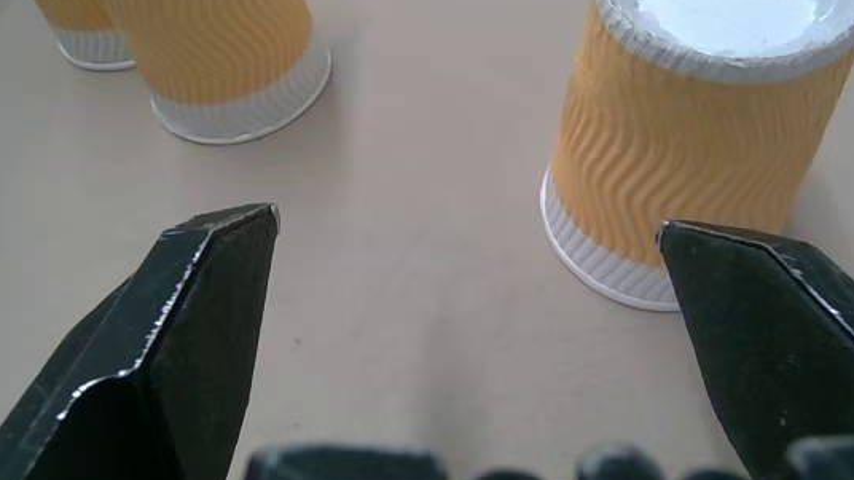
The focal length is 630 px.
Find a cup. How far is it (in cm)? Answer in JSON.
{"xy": [728, 21], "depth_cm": 13.0}
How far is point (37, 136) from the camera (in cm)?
25.1
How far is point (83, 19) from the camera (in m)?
0.256
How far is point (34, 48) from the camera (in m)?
0.285
